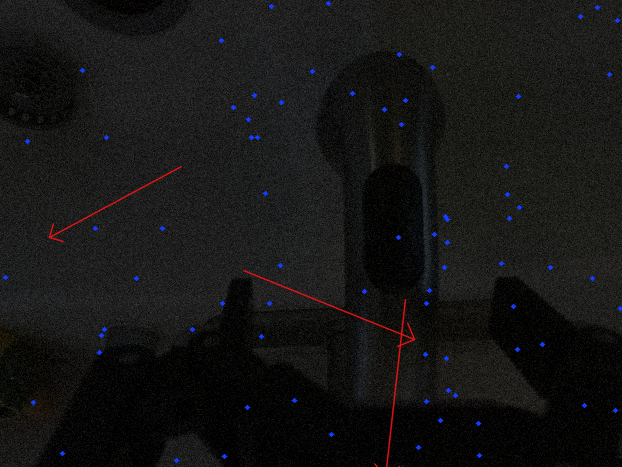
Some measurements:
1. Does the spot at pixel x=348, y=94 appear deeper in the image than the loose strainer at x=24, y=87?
No.
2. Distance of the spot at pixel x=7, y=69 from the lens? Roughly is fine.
Around 41 centimetres.
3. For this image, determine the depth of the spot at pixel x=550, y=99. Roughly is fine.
Around 39 centimetres.
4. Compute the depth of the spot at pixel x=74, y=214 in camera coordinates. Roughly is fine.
Around 41 centimetres.
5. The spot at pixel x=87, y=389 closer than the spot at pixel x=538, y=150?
Yes.
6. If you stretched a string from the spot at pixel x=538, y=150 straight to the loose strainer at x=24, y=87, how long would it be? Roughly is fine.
Around 44 centimetres.
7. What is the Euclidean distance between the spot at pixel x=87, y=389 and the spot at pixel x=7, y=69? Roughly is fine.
Around 42 centimetres.
